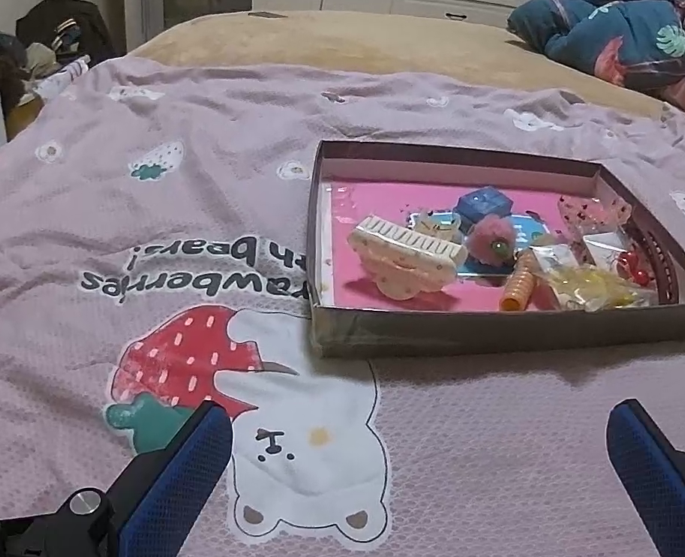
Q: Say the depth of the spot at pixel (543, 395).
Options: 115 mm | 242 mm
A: 242 mm
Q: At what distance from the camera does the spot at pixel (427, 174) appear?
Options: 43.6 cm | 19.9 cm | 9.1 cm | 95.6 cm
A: 43.6 cm
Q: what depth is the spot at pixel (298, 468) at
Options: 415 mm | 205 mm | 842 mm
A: 205 mm
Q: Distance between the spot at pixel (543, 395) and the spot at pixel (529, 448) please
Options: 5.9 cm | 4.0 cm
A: 4.0 cm
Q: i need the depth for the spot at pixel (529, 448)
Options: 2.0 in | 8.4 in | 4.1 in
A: 8.4 in
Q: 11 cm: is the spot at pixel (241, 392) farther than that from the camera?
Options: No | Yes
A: Yes
